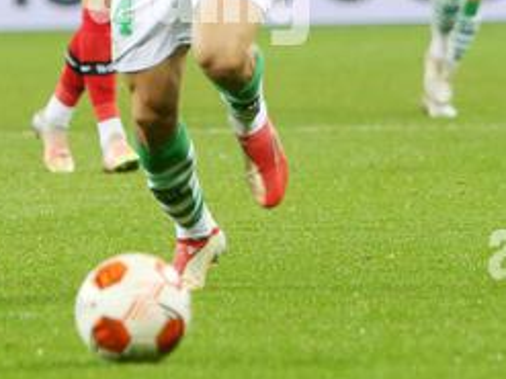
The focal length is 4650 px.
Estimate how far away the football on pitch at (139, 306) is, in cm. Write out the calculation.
Opposite edges: (74, 306), (190, 306)
Physical span ≈ 28.0 cm
Apparent span = 190 - 74 = 116 px
Depth = focal length × physical span / apparent span = 4650 × 28.0 / 116 = 1122.4 cm
